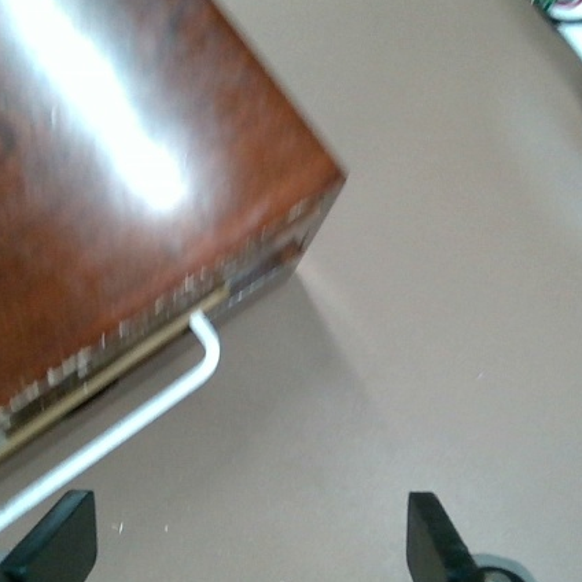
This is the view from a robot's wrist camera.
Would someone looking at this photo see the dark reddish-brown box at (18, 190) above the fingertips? Yes.
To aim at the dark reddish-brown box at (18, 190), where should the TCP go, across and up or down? 10.4 centimeters left and 11.2 centimeters up, roughly.
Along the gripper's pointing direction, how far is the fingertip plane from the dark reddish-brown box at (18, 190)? Looks like 7.2 centimeters.
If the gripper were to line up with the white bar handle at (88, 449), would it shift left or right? For the white bar handle at (88, 449), it's left.
